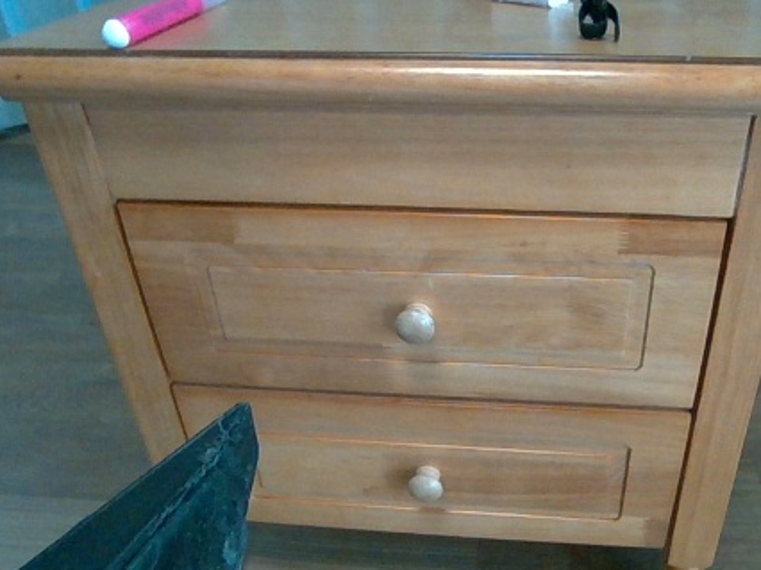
In the left-right direction, the pale knob near (415, 326) is displaced from the claw by 4.8 cm to the left.
In the left-right direction, the drawer near (301, 299) is displaced from the claw by 12.3 cm to the left.
For the fingertips to be even with the pale knob near (415, 326), the arm must advance 28.5 cm.
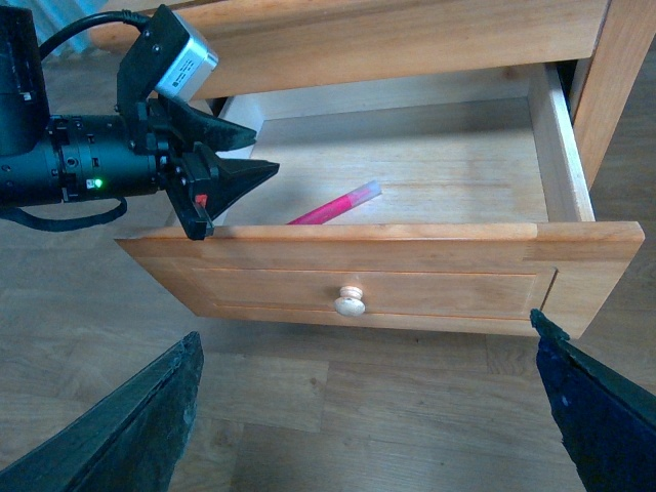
In the left-right direction, the drawer near (482, 233) is displaced from the claw by 8.6 cm to the right.
For the fingertips to be even with the pale knob near (350, 304), the arm must advance 17.6 cm.
